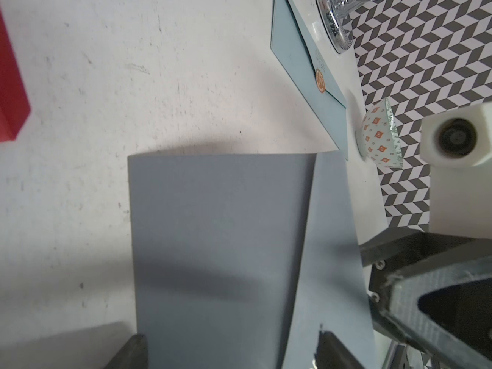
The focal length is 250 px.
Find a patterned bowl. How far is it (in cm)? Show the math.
Position in the image: (378, 140)
Edges: (371, 106), (384, 167)
Apparent size = sqrt((384 - 371)^2 + (167 - 106)^2) = 62 px
Real size ≈ 10.3 cm
Depth = focal length * real size / apparent size = 250 * 10.3 / 62 = 41.5 cm
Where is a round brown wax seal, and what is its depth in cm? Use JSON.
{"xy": [318, 74], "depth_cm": 34.3}
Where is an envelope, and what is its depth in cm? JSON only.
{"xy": [295, 50], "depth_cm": 29.8}
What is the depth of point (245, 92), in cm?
19.9
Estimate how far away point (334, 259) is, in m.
0.123
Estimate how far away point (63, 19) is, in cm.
10.0
